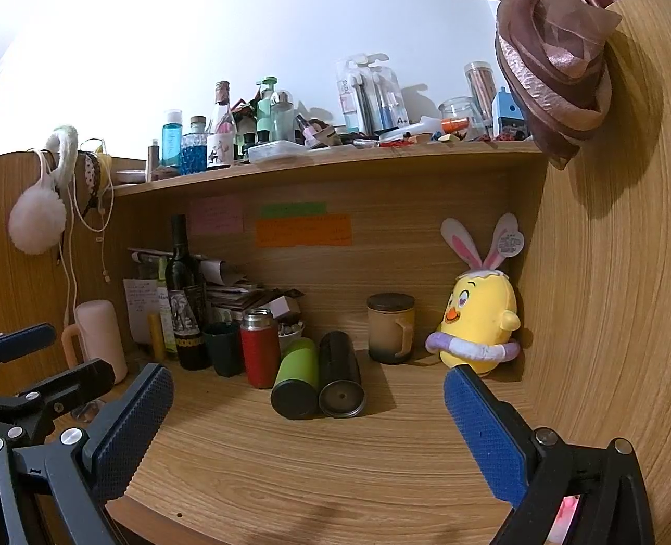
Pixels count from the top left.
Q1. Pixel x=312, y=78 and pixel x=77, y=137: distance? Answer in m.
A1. 0.495

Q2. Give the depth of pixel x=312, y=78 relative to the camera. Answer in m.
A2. 0.615

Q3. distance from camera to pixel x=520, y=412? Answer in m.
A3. 0.381

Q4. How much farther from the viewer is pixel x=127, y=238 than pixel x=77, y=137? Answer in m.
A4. 0.214

